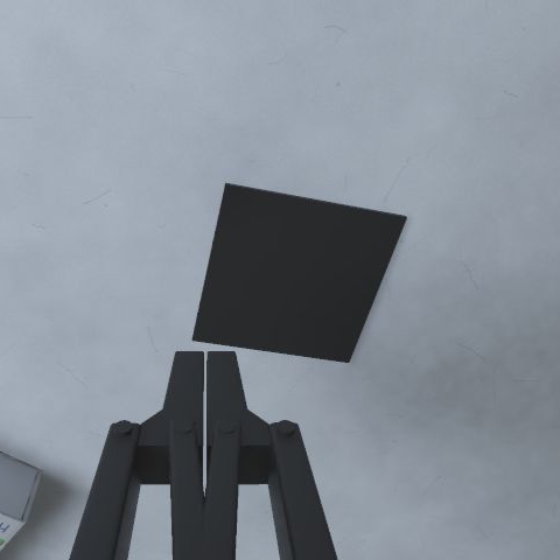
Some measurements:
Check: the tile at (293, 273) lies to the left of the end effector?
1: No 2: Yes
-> 1
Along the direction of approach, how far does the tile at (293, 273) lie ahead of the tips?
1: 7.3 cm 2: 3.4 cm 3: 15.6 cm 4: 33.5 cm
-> 1
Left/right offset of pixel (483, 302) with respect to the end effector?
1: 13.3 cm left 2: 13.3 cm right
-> 2
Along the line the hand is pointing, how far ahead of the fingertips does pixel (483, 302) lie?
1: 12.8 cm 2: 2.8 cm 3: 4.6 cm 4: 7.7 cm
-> 4
